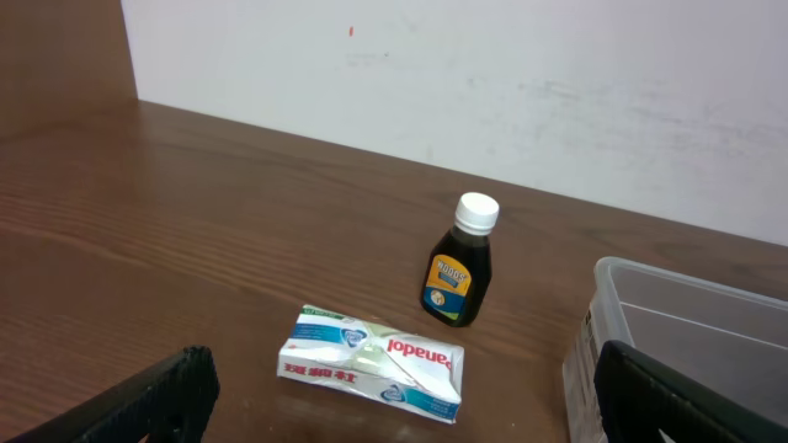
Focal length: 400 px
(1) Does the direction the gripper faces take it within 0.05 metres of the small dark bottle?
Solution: No
